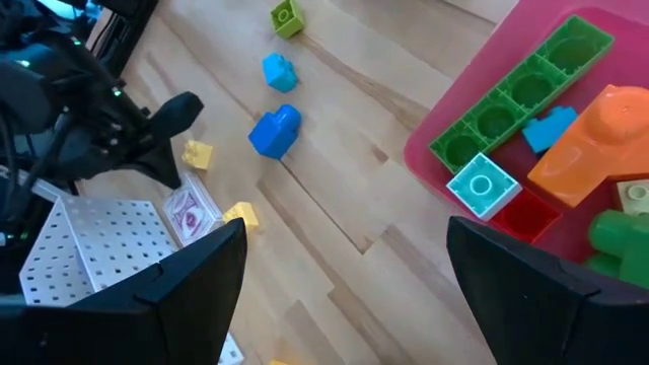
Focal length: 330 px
To get rid of the orange plastic block at pixel 598,152 with a single half-width crop, which side should I cut away, right or left?
right

Suppose the picture is rotated 180 degrees. Which side of the gripper would the long green block at pixel 578,45 then be on, right or left?
left

Suppose the picture is reflected across a vertical line. Would the teal die at pixel 483,187 then sit to the left or right of the orange plastic block at pixel 598,152?
right

If the long green block at pixel 578,45 is the target, which direction of camera turn would worsen the aim, right or left?
left

If the teal die at pixel 483,187 were shoved sideways into the green-yellow block at pixel 287,16, which side of the teal die at pixel 483,187 would take the hit, right or left, as the camera sees it?
left

Which statement about distance from the camera is false: the green-yellow block at pixel 287,16 is nearer or the orange plastic block at pixel 598,152 is nearer?
the green-yellow block is nearer

